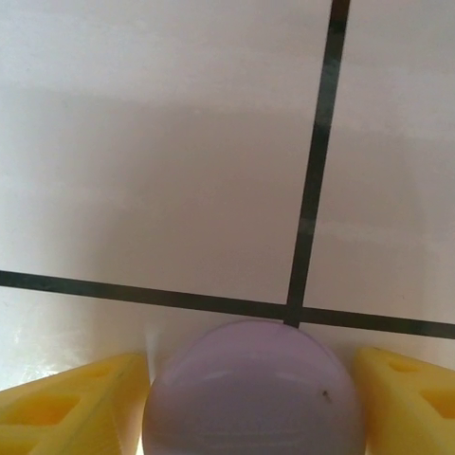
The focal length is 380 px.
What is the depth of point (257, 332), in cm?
7.8
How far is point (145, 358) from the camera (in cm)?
9.2
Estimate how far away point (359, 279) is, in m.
0.088
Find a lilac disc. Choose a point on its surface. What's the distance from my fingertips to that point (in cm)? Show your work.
Where the fingertips would meet: pixel (247, 369), depth ≈ 9.3 cm
Lilac disc: pixel (255, 388), depth ≈ 7.2 cm
Ahead = object depth - fingertip depth = 7.2 - 9.3 = -2.1 cm
Right of the fingertips ≈ 0.1 cm
Down from the fingertips ≈ -0.4 cm
Straight-line distance = sqrt(ahead^2 + right^2 + down^2) = sqrt((-2.1)^2 + 0.1^2 + (-0.4)^2) = 2.1 cm
